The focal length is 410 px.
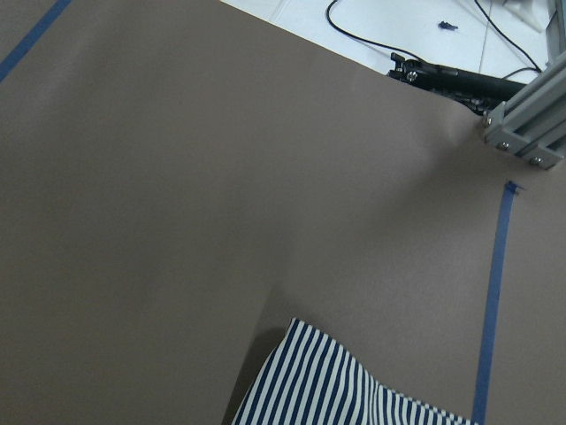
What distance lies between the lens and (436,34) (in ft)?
1.836

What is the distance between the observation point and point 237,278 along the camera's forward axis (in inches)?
10.90

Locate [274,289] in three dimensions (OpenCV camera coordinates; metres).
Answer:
(-0.006, 0.051, 0.280)

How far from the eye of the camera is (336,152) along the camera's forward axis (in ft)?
1.086

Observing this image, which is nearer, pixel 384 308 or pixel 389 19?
pixel 384 308

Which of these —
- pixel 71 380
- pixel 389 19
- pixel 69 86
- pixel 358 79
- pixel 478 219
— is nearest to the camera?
pixel 71 380

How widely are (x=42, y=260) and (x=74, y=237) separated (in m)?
0.023

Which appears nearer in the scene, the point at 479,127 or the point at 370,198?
the point at 370,198

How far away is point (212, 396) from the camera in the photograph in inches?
9.78

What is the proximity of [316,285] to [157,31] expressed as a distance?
0.787 ft

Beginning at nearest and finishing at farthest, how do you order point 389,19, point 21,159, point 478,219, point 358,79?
point 21,159
point 478,219
point 358,79
point 389,19

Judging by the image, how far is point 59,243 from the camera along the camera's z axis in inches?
10.23

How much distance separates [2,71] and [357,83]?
0.276 meters

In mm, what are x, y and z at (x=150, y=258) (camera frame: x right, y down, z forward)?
(-87, 29, 269)

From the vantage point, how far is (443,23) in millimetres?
566

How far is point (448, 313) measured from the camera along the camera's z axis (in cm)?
30.1

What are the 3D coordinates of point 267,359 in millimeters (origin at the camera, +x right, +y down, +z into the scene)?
(-10, 91, 258)

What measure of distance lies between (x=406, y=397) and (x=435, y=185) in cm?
16.7

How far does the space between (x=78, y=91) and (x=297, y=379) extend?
0.253 metres

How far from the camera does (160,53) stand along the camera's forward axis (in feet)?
1.077

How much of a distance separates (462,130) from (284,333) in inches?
9.54

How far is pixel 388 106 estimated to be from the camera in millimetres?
360
